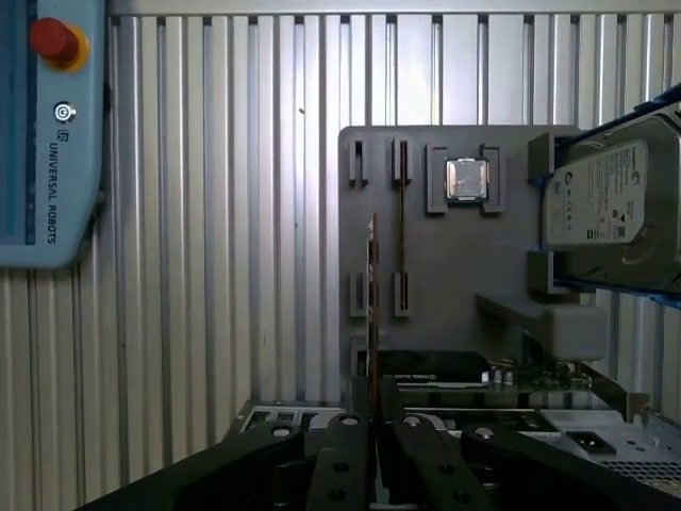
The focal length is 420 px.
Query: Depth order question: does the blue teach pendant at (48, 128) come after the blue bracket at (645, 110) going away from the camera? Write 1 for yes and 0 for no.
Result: 1
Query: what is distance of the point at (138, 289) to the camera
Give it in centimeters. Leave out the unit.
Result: 36.6
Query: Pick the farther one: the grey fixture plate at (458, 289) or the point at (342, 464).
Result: grey fixture plate at (458, 289)
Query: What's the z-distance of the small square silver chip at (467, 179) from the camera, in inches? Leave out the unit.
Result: 13.4
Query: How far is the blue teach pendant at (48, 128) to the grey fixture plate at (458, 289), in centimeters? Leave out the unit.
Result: 35.3
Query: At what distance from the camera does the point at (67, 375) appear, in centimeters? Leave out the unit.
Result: 37.1
